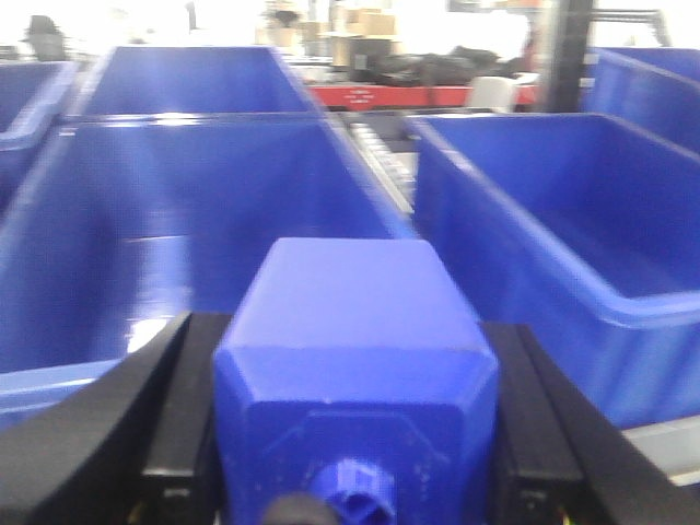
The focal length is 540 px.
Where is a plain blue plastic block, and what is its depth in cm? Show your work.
Location: (356, 366)
Edge pixels: (214, 381), (496, 381)
Apparent span = 496 - 214 = 282 px
Physical span ≈ 4.1 cm
Distance = focal length * physical span / apparent span = 540 * 4.1 / 282 = 7.9 cm
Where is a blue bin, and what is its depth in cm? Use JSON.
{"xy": [560, 218], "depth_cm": 86.9}
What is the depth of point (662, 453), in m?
0.490
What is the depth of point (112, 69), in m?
1.015
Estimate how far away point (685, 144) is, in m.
1.098
